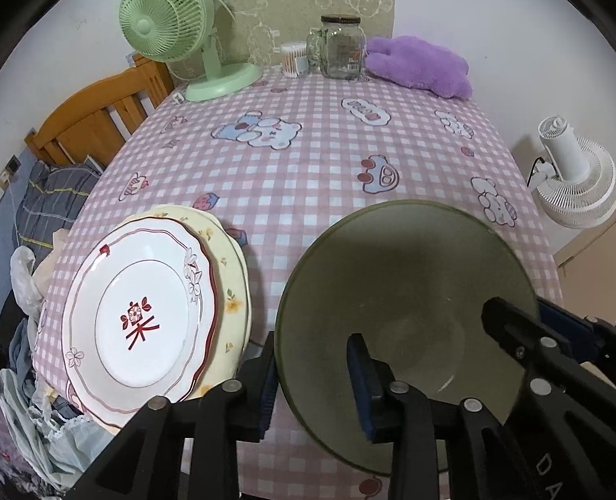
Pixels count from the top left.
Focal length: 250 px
1. Straight-line distance, the spot at [500, 219] to the spot at [234, 291] in cm?
30.2
2. The spot at [443, 174] is how far from the camera in cm?
27.4
3. If I drew a straight line from the spot at [443, 174] to the spot at [268, 485], how long would it be in cm?
37.2
4. Between the spot at [500, 219] and the spot at [234, 291], which is nearer the lens?
spot at [234, 291]
5. How far does the spot at [268, 485] lie from the point of view of this shot in cm?
12.8
6. Tell me which of the spot at [340, 140] and the spot at [209, 376] sits nearer to the lens.
spot at [209, 376]
7. The spot at [368, 141] — depth in cm?
30.4
